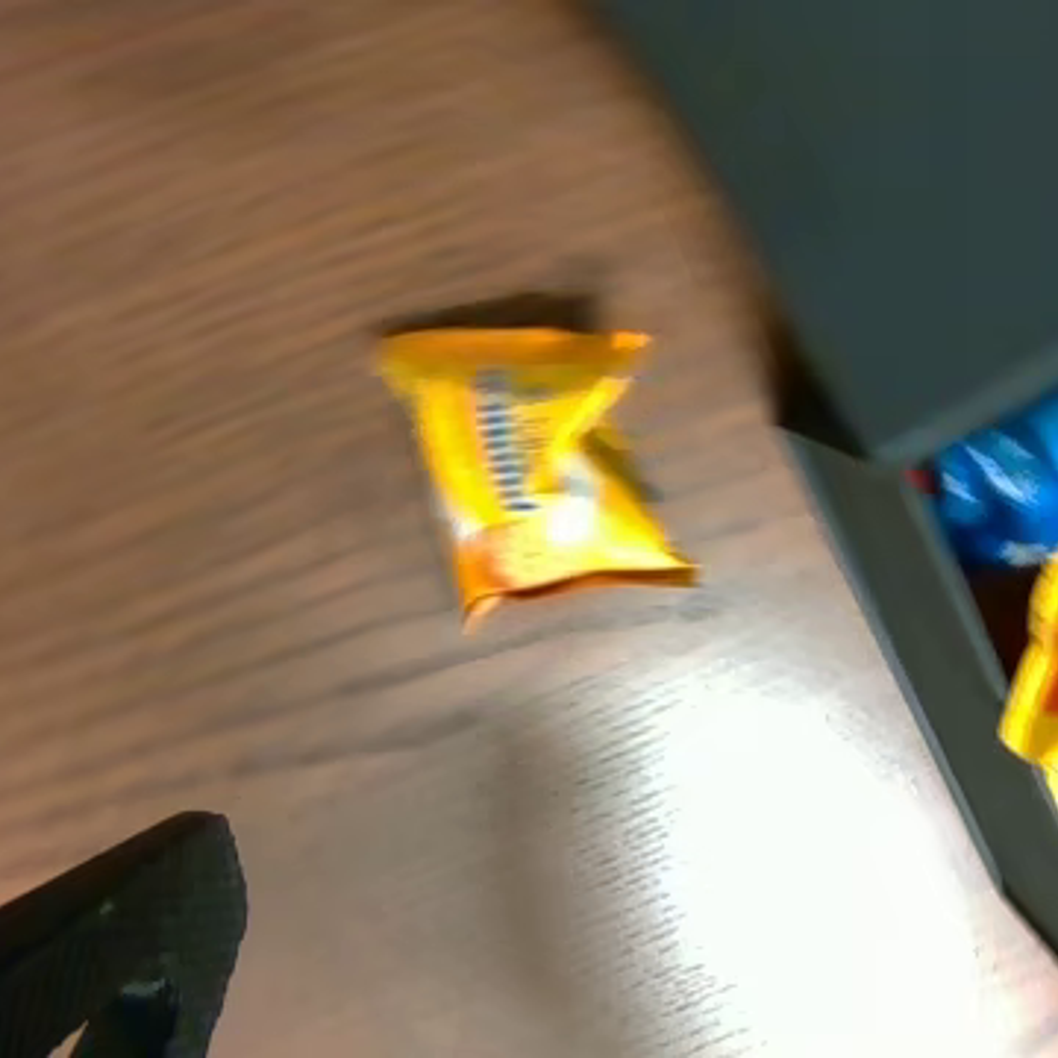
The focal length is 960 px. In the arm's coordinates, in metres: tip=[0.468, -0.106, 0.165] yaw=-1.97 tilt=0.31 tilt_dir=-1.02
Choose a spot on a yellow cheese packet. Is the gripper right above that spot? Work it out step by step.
Yellow cheese packet: pixel (509, 395)
Going straight down, the gripper lands at: (558, 546)
Offset right in the picture ≈ -0.011 m
Offset up in the picture ≈ 0.037 m
Picture right, in the arm's axes = (cos(yaw), sin(yaw)) = (cos(-1.97), sin(-1.97)) = (-0.389, -0.921)
Picture up, in the arm's axes = (-sin(yaw), cos(yaw)) = (0.921, -0.389)
Move = offset right · picture right + offset up · picture up = -0.011 · (-0.389, -0.921) + 0.037 · (0.921, -0.389) = (0.038, -0.004) m
New position = tip + move = (0.468, -0.106) + (0.038, -0.004) = (0.506, -0.110) m
Distance to move = √(0.038² + (-0.004)²) = 0.038 m
Lined up (within 0.02 m)? 0.038 ≥ 0.02, so no
